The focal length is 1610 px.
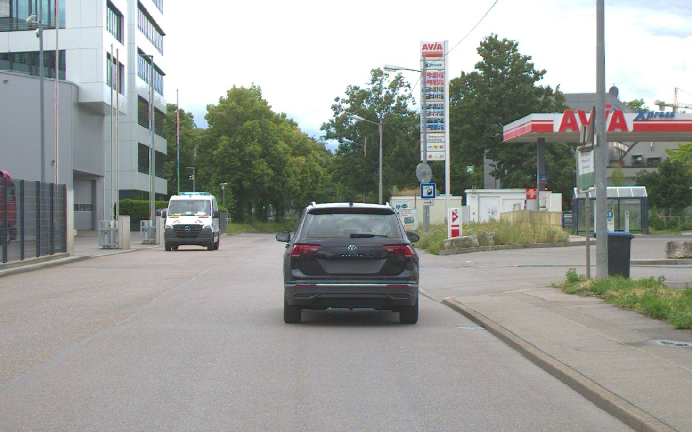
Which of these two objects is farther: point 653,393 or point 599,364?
point 599,364

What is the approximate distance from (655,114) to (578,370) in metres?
58.3

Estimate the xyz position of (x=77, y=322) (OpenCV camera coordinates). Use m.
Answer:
(-3.68, 1.45, 22.09)

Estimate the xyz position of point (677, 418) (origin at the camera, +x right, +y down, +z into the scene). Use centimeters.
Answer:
(237, 144, 1158)

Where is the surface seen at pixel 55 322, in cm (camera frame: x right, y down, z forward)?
(-398, 145, 2207)

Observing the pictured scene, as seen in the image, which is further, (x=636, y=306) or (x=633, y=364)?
(x=636, y=306)

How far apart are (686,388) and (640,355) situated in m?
3.00

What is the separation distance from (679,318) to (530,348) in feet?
10.7

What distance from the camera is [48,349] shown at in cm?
1756

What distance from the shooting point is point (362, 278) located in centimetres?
2026

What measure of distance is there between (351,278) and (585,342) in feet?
11.8

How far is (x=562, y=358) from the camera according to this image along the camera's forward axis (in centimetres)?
1617

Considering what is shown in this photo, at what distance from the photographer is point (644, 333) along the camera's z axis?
1900 cm

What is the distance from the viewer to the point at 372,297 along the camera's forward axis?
66.6 feet

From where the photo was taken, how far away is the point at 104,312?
2431cm

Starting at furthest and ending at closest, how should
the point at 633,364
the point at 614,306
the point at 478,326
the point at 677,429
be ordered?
the point at 614,306 → the point at 478,326 → the point at 633,364 → the point at 677,429

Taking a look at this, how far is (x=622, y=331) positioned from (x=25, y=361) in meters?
7.08

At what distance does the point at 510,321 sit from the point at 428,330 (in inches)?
46.2

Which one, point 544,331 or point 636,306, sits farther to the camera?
point 636,306

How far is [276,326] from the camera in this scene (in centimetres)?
2136

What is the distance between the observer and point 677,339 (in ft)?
59.4

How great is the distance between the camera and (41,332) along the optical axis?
20165 millimetres

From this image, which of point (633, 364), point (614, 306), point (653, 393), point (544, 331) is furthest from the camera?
point (614, 306)
